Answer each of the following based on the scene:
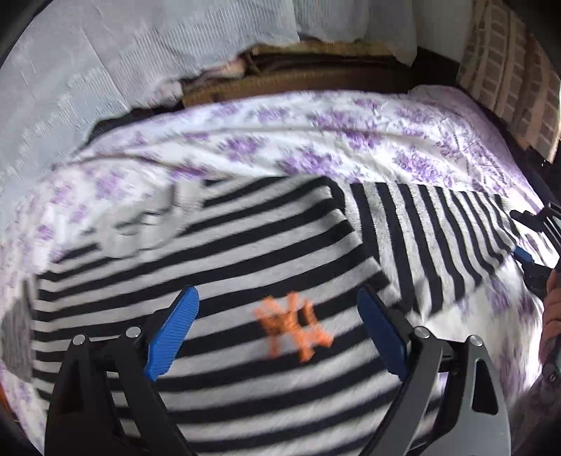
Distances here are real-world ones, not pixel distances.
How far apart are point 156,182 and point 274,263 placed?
195 millimetres

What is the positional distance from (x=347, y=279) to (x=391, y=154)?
17.5 centimetres

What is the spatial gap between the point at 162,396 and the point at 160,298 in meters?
0.081

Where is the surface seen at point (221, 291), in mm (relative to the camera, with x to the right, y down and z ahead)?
(-42, 47, 153)

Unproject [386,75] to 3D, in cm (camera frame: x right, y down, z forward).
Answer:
(32.1, -45.1, 44.8)

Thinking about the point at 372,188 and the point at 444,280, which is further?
the point at 372,188

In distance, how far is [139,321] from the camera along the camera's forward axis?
0.137 meters

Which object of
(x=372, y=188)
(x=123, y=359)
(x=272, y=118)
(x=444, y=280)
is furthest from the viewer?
(x=272, y=118)

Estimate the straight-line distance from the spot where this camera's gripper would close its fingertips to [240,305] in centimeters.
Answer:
3.6

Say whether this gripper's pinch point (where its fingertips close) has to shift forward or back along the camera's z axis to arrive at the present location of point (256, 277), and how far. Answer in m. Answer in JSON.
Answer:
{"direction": "forward", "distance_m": 0.029}

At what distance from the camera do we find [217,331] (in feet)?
0.437

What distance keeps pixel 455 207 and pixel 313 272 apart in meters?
0.188

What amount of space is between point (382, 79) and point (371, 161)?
1.559ft

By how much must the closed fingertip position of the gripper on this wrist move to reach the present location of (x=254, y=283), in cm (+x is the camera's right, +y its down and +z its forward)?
(-1.6, 0.6, 2.6)

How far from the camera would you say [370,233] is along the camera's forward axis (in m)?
0.174

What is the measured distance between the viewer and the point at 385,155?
0.226 m

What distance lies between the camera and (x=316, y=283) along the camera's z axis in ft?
0.493

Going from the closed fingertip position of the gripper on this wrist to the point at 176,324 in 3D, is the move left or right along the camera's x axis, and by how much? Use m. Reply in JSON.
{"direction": "left", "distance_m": 0.044}

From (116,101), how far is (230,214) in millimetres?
501

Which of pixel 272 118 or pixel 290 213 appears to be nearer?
pixel 290 213

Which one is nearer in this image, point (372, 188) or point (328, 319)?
point (328, 319)

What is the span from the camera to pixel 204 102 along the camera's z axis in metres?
0.422

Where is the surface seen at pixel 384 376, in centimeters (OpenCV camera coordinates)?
(7.2, 9.9, 10.4)

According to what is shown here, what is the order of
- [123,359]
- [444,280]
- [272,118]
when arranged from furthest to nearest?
[272,118] → [444,280] → [123,359]

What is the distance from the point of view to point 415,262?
0.502ft

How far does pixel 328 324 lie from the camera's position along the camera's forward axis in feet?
0.433

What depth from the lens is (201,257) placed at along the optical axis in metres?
0.172
